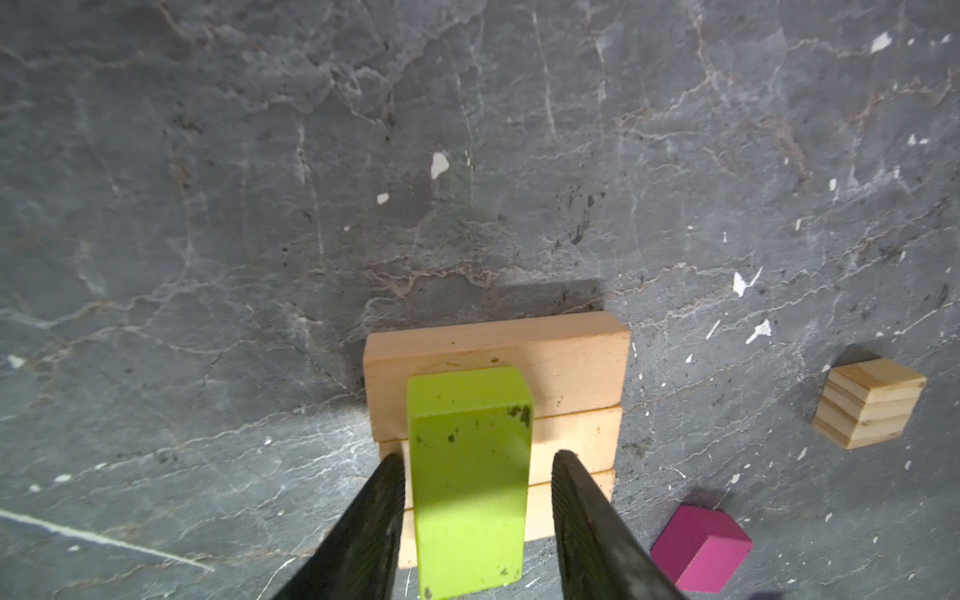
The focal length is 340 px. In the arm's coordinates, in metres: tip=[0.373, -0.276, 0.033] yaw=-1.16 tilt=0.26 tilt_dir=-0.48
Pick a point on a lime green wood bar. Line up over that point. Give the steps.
Lime green wood bar: at (471, 498)
Going straight down, the gripper lands at: (476, 478)
Gap right in the image ≈ -0.003 m
Gap up in the image ≈ 0.003 m
Image right, in the arm's axes = (cos(yaw), sin(yaw)) = (cos(-1.16), sin(-1.16)) = (0.399, -0.917)
Image up, in the arm's axes = (-sin(yaw), cos(yaw)) = (0.917, 0.399)
Move = gap right · image right + gap up · image up = -0.003 · (0.399, -0.917) + 0.003 · (0.917, 0.399) = (0.002, 0.004) m
New position = tip + move = (0.373, -0.276) + (0.002, 0.004) = (0.375, -0.272) m
Length of the move = √(0.002² + 0.004²) = 0.004 m
Lined up to begin with (within 0.02 m)? 0.004 < 0.02, so yes
